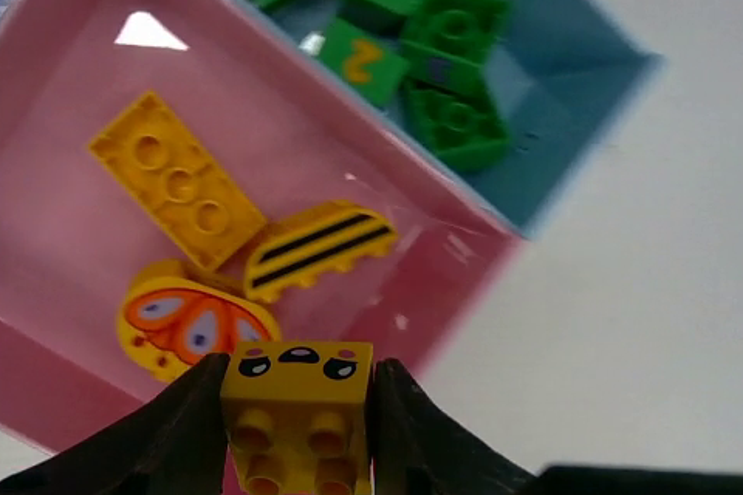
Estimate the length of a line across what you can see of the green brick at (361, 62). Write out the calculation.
Real span ≈ 3.2 cm
Edges: (324, 35), (397, 88)
Apparent span = √((397 − 324)² + (88 − 35)²) = 90 px
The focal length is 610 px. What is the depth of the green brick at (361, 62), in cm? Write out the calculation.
Distance from the camera = focal length × real span / apparent span = 610 × 3.2 / 90 = 21.7 cm
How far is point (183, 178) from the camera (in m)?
0.23
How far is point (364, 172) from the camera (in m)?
0.26
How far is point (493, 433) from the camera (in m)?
0.31
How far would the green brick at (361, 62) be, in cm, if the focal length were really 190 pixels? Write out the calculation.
Distance from the camera = focal length × real span / apparent span = 190 × 3.2 / 90 = 6.8 cm
